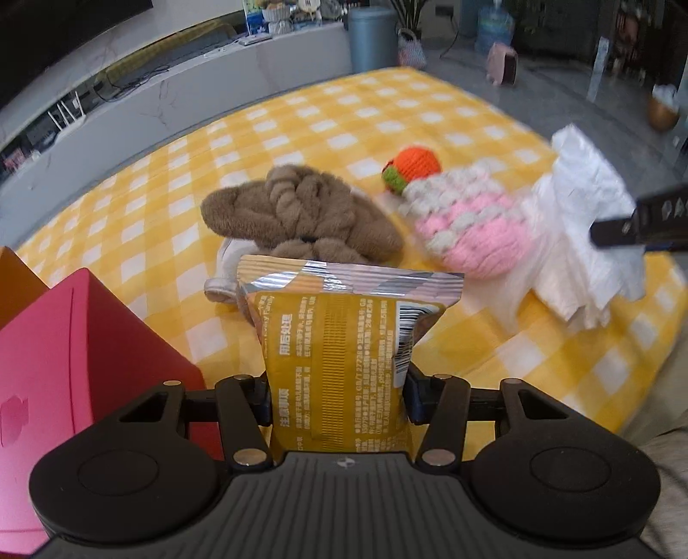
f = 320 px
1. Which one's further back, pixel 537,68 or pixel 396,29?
pixel 537,68
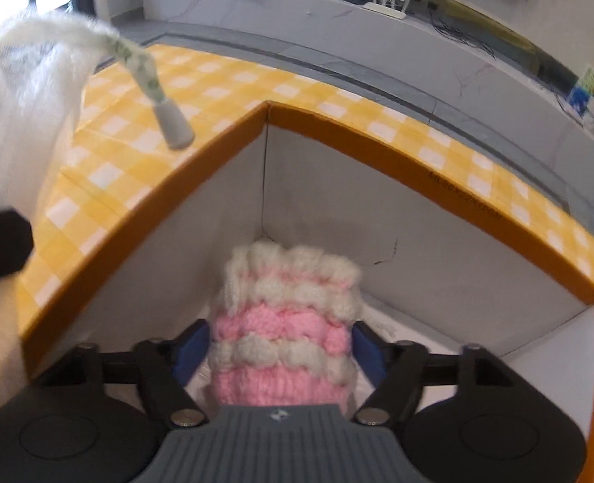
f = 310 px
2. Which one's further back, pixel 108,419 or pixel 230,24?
pixel 230,24
